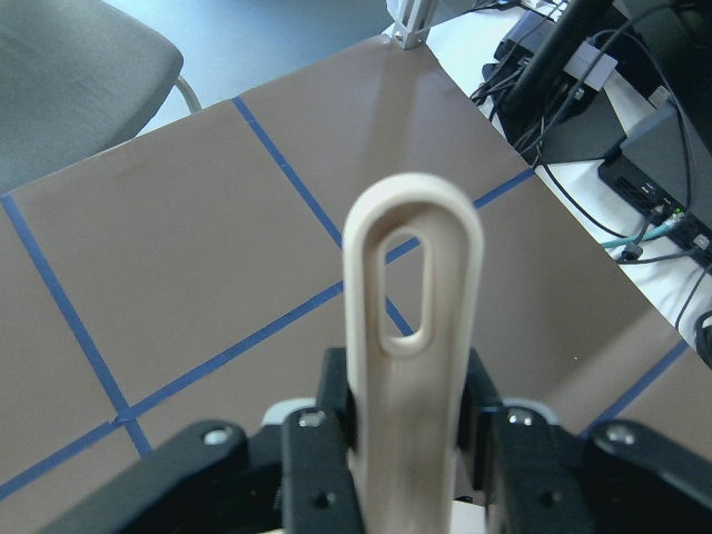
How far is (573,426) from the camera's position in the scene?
50.6cm

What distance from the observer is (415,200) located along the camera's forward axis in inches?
4.85

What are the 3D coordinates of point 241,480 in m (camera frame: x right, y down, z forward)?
(-0.024, 0.043, 0.103)

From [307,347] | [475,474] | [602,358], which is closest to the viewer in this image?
[475,474]

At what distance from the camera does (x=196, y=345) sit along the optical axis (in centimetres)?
49.2

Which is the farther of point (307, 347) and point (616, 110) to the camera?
point (616, 110)

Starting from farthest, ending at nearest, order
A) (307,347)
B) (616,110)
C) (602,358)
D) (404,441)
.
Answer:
(616,110) → (602,358) → (307,347) → (404,441)

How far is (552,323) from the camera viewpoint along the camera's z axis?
55.1 cm

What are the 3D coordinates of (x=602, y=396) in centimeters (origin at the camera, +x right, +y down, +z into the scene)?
(24.7, 13.4, 52.5)

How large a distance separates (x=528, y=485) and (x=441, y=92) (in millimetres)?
617

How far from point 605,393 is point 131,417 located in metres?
0.461

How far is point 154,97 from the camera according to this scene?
93.3 cm

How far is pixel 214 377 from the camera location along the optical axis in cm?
47.8

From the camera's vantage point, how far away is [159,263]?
518 mm

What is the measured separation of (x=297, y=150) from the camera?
587 mm

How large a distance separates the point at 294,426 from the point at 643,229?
67.5 cm

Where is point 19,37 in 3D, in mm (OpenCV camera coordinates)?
(-622, -417, 931)

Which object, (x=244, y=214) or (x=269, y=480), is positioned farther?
(x=244, y=214)

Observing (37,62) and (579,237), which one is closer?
(579,237)

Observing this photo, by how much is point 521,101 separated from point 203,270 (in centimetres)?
43.6

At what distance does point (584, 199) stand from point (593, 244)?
0.348ft

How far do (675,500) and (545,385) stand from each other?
45.5 cm

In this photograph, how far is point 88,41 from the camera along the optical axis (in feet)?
3.102
